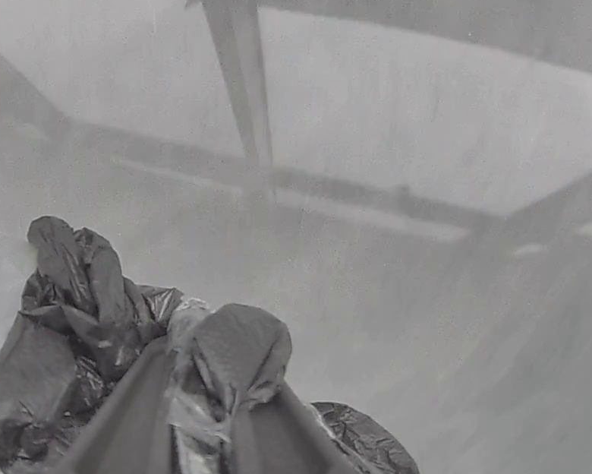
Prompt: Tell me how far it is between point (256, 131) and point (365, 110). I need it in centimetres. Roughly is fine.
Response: 6 cm

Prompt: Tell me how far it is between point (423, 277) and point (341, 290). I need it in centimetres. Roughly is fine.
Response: 4 cm

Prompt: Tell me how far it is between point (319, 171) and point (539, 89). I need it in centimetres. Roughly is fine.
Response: 15 cm

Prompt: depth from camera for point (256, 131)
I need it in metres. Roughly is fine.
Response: 0.22 m

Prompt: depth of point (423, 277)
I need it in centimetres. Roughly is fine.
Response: 20 cm

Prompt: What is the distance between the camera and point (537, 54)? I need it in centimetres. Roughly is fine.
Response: 22 cm

